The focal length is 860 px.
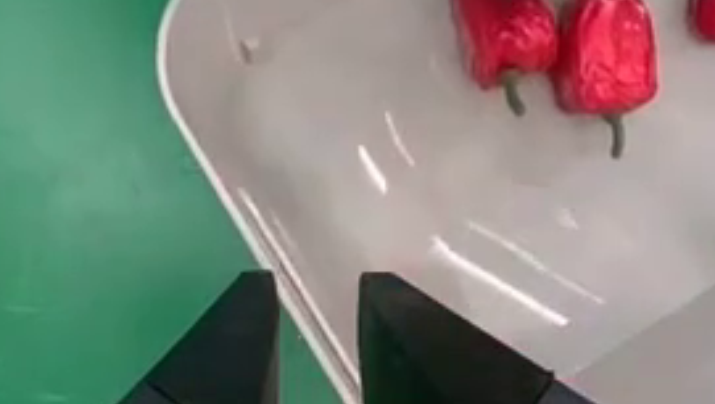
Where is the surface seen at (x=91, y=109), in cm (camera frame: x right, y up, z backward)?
(-7.9, 2.7, -25.0)

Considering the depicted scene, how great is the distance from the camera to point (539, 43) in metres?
0.231

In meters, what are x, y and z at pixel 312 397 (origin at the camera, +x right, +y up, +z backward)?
(-0.014, -0.057, -0.252)

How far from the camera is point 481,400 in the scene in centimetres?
7.4

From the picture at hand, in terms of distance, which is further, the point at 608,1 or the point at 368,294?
the point at 608,1

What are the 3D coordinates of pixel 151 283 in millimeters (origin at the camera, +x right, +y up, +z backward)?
(-61, -24, -250)

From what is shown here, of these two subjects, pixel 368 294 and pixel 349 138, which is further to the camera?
pixel 349 138

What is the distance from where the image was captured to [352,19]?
251 millimetres

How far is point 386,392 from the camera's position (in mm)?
93

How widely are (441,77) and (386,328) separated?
0.170m

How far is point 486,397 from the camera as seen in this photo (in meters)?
0.075

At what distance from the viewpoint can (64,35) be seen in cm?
24.9

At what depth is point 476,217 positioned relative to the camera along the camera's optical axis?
0.828 ft

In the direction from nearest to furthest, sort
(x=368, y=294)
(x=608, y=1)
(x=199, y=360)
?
(x=199, y=360), (x=368, y=294), (x=608, y=1)

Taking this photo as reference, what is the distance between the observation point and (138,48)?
25.1 centimetres

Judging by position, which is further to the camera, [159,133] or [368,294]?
[159,133]

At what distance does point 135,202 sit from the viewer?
9.84 inches

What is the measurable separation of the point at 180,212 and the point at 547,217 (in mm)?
106

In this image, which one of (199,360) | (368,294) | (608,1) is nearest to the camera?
(199,360)

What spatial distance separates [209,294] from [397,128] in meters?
0.073

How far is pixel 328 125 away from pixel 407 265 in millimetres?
46

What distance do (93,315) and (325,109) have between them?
0.091 m

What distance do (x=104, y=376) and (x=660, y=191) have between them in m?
0.169
